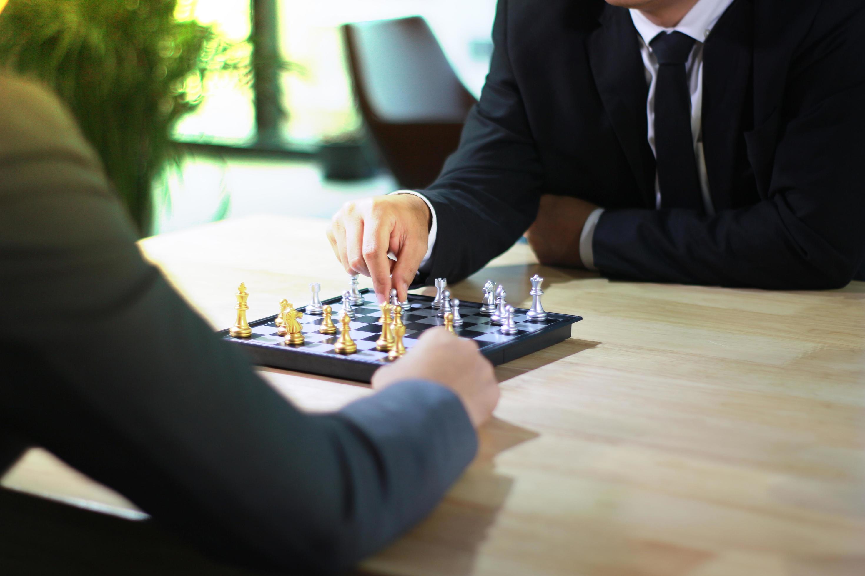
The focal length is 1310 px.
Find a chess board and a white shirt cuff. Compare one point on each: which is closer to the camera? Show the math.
Chess board: pixel (372, 330), depth: about 108.5 cm
White shirt cuff: pixel (432, 230), depth: about 128.6 cm
Compare the depths: 108.5 < 128.6
Closer: chess board
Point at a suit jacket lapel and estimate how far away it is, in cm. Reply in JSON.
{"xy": [625, 91], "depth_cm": 142.5}
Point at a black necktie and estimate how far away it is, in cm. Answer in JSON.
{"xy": [674, 123], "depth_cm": 138.8}
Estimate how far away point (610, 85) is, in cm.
143.1
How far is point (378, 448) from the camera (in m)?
0.801
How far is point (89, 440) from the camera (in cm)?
75.8
